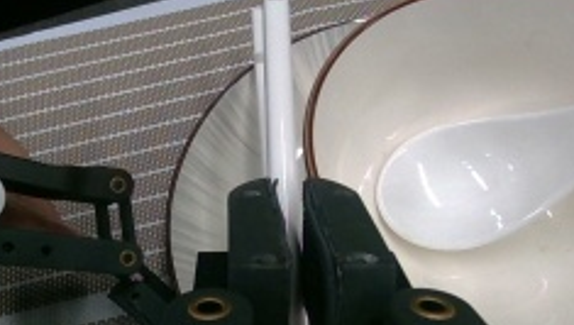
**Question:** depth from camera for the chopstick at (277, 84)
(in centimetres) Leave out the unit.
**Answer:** 12

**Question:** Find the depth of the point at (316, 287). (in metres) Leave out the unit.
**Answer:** 0.08

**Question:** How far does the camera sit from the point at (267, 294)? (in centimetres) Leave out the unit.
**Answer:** 8

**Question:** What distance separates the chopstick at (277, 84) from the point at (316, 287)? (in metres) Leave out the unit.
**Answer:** 0.05

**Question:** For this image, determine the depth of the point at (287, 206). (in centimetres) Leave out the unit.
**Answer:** 10

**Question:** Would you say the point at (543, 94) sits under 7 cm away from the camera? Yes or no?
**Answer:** No.

